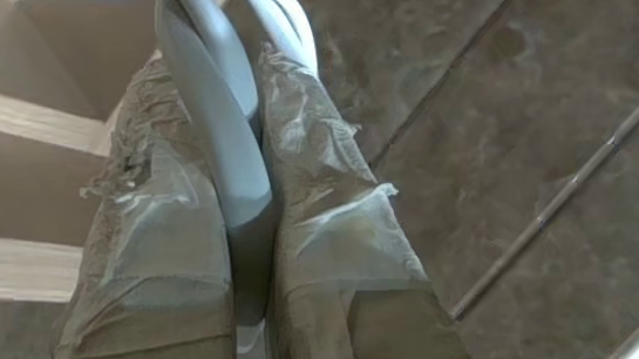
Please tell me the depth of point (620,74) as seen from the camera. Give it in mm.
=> 379
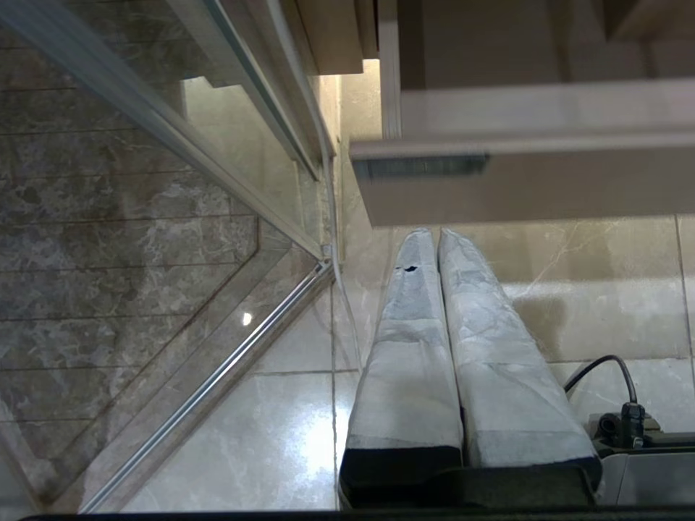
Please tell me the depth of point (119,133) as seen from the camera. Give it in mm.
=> 775
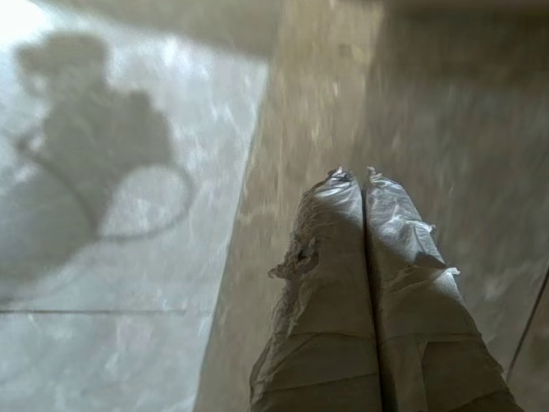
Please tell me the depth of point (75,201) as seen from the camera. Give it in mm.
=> 567
